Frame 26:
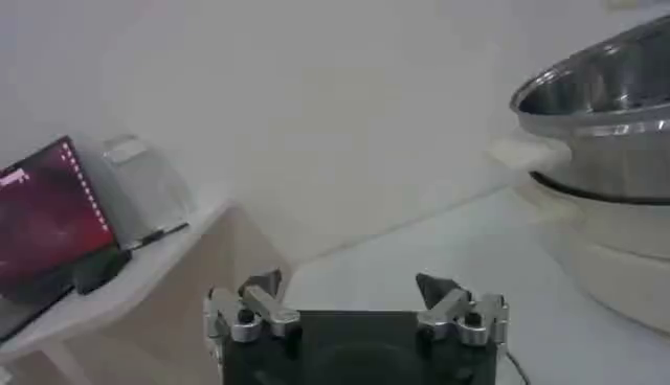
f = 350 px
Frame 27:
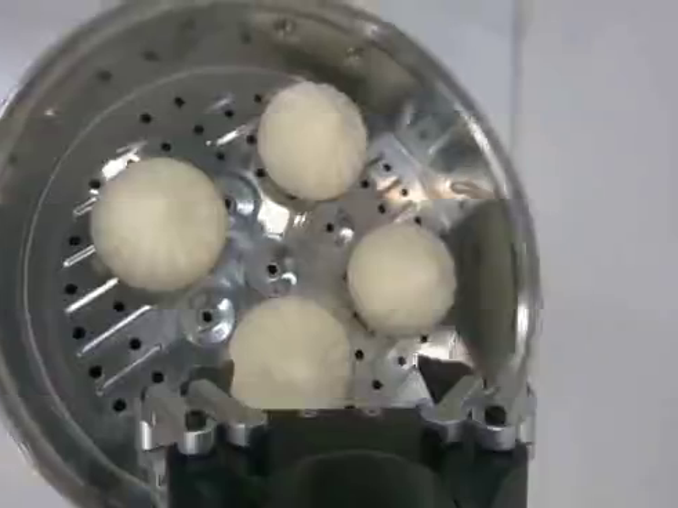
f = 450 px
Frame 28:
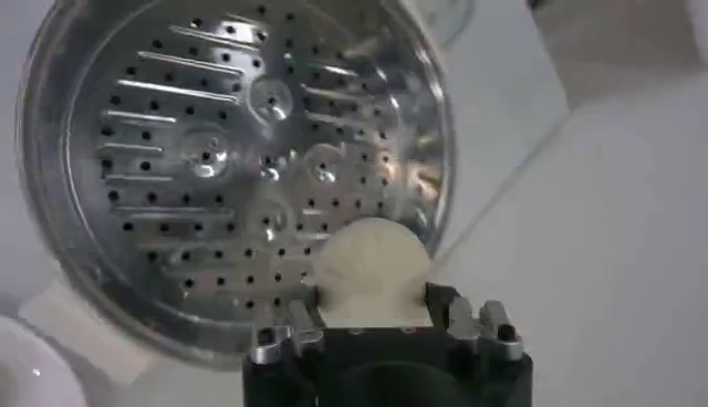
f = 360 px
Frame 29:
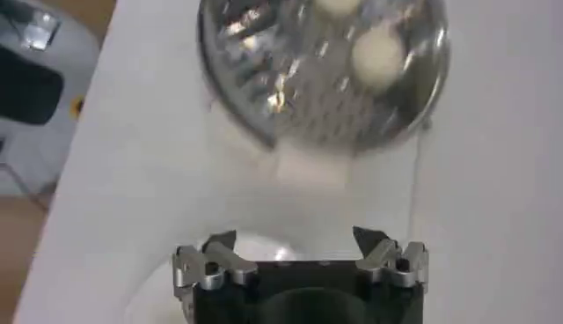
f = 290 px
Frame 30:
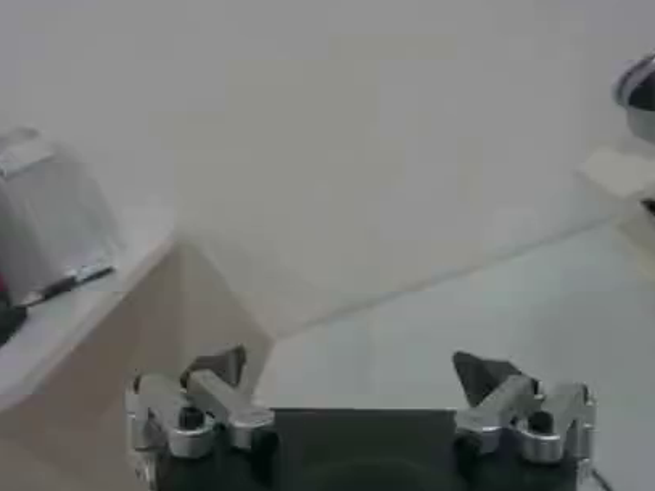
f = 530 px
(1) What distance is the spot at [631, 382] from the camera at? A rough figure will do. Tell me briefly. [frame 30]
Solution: The camera is 0.42 m from the spot at [631, 382].
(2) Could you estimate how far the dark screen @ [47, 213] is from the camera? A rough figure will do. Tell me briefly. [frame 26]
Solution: Approximately 0.74 m.
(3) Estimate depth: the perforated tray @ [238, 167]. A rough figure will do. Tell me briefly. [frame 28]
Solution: Maybe 0.30 m.
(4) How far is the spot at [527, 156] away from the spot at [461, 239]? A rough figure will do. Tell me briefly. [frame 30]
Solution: Around 0.13 m, point to point.
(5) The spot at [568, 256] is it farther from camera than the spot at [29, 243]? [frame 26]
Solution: No
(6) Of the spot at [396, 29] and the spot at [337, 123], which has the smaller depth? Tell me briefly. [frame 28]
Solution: The spot at [396, 29].
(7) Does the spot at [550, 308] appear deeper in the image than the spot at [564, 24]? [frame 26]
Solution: No
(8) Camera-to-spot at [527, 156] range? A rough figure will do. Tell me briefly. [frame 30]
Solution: That's 0.64 m.
